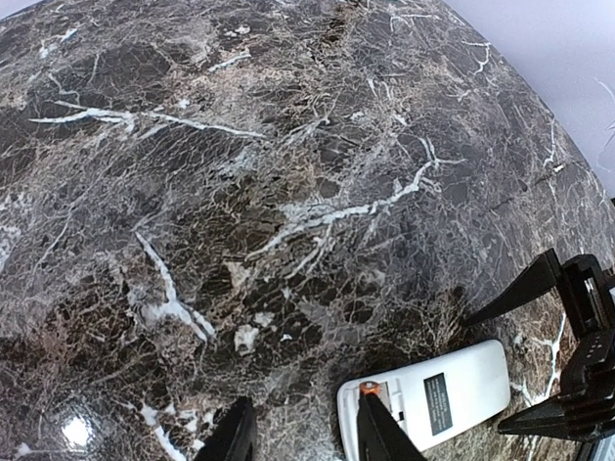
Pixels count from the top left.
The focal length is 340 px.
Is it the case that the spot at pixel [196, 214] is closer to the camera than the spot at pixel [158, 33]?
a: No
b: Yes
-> b
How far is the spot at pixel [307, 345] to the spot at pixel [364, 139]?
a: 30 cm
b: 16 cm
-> b
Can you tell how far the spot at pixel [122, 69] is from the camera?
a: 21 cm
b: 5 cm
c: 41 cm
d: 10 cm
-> a
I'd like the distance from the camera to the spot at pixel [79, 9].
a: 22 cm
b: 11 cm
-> a
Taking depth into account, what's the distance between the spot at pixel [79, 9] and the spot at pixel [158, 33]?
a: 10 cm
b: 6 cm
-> a
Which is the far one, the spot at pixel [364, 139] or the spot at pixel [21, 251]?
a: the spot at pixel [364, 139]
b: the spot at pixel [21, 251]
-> a
